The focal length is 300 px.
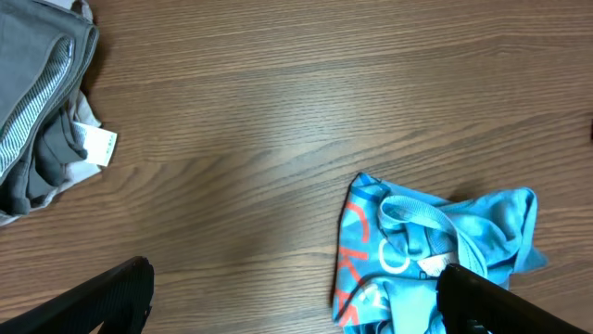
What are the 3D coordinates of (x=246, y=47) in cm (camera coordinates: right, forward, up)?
(-5.8, 33.9, 13.5)

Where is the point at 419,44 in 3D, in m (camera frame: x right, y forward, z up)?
(0.145, 0.357, 0.147)

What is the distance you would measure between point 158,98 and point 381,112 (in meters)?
0.253

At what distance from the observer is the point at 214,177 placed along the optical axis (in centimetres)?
33.9

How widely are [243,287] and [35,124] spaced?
253mm

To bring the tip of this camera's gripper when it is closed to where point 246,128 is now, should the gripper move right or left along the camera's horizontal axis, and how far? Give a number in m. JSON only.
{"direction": "left", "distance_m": 0.056}

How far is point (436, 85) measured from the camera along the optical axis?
0.360 meters

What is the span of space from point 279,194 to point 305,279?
10.5cm

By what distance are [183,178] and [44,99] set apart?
140mm

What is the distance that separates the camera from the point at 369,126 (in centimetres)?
35.4

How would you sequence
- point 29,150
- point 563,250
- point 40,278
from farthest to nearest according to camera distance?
point 563,250, point 40,278, point 29,150

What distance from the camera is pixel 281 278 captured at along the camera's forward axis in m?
0.348

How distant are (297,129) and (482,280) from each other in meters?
0.282

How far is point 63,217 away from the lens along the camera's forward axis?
0.324 m

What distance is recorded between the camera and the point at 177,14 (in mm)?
331

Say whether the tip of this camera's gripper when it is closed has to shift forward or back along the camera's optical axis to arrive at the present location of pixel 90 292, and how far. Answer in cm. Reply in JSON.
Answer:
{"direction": "back", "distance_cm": 2.7}

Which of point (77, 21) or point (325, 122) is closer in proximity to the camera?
point (77, 21)

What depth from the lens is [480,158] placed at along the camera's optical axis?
36.8 cm

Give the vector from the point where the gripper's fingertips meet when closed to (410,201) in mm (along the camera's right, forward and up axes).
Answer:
(111, 198, 0)

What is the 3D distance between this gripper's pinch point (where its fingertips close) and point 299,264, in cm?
26.6

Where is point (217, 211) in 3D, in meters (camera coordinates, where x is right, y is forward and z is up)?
(-0.091, 0.340, -0.049)

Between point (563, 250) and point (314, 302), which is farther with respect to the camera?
point (563, 250)

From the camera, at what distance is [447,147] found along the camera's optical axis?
1.192 feet

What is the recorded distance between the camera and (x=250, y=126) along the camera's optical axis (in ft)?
1.120

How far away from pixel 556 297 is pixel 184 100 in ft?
1.700

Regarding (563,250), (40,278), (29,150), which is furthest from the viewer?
(563,250)
